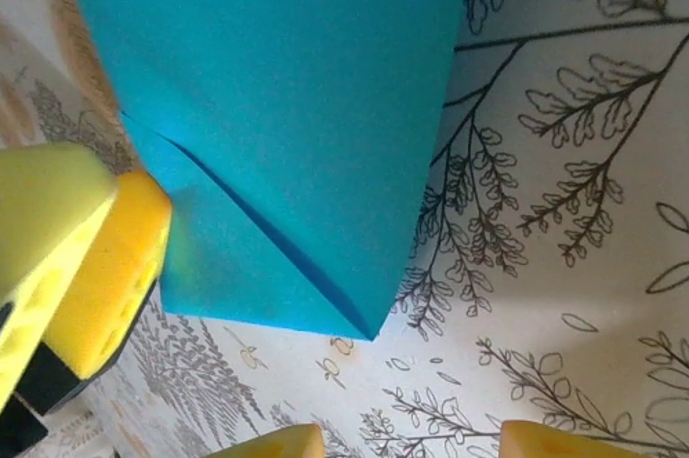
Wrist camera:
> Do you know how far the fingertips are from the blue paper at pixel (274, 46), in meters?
Roughly 0.07 m
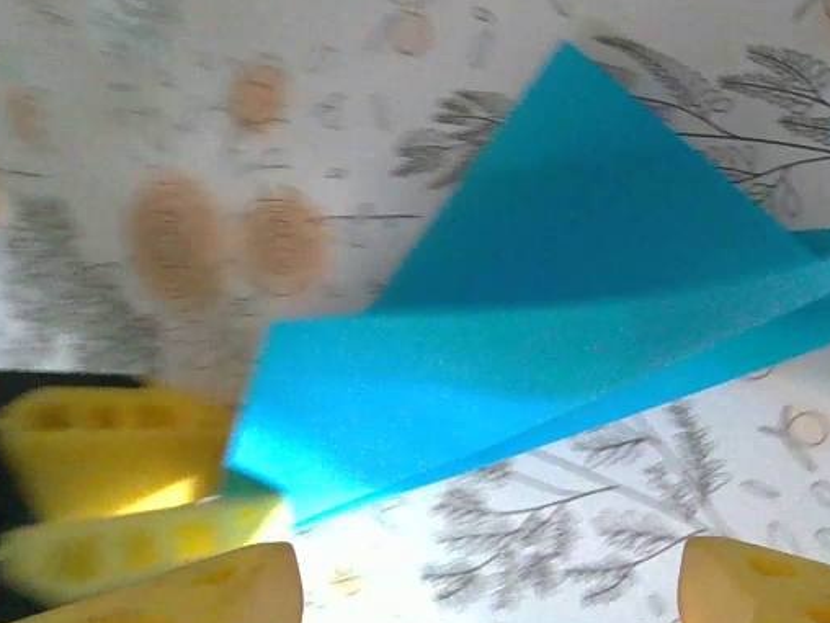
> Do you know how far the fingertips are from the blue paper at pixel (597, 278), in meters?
Roughly 0.06 m
